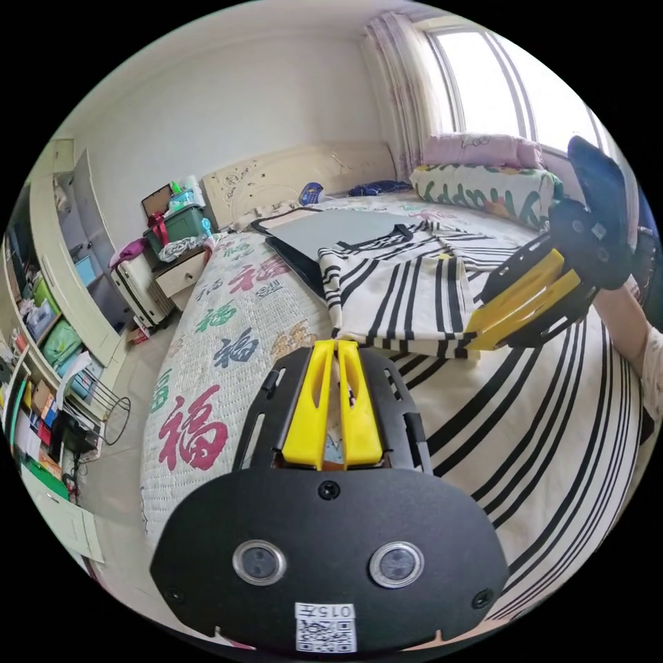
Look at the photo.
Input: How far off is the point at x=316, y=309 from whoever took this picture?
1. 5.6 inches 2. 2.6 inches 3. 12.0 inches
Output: 3.
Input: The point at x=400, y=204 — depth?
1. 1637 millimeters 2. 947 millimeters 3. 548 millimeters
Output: 2.
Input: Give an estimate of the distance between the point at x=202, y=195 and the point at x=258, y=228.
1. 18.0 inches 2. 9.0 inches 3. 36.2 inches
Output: 3.
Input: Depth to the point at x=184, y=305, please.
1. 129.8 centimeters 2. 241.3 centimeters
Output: 1.
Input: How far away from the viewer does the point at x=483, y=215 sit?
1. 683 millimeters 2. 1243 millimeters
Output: 1.
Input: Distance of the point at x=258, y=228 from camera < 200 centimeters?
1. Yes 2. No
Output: 1.
